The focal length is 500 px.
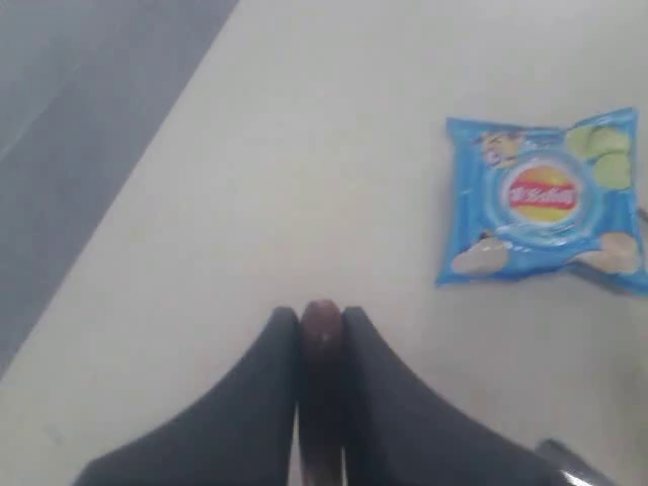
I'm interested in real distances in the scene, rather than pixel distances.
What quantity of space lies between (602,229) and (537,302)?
2.33 inches

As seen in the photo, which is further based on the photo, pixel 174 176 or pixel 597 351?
pixel 174 176

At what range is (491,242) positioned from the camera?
310 mm

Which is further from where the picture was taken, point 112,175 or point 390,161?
point 112,175

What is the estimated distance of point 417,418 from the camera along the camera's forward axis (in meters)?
0.070

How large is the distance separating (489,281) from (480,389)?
2.70 inches

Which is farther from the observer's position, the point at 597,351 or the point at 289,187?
the point at 289,187

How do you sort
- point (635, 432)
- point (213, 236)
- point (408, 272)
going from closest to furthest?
point (635, 432), point (408, 272), point (213, 236)

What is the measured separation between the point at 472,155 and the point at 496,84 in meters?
0.093

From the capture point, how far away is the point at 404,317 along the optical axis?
0.335 meters

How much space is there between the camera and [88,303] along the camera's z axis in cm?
39.8

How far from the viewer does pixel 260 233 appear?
1.272ft

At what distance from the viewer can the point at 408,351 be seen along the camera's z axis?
325 mm

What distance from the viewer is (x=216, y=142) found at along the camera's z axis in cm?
43.6

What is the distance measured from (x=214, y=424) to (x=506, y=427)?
0.274 m

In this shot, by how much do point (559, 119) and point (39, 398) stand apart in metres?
0.434

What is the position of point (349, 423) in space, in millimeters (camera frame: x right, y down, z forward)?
(5, 39, 97)

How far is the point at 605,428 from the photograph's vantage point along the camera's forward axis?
283 mm

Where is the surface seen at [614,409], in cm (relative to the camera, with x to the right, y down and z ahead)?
(16.6, 10.7, 28.7)

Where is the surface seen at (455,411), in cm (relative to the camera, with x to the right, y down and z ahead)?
(1.9, 2.8, 7.4)

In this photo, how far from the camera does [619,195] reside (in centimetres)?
30.8

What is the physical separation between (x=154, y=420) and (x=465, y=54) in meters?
0.365

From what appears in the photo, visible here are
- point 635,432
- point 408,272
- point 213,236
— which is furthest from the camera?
point 213,236
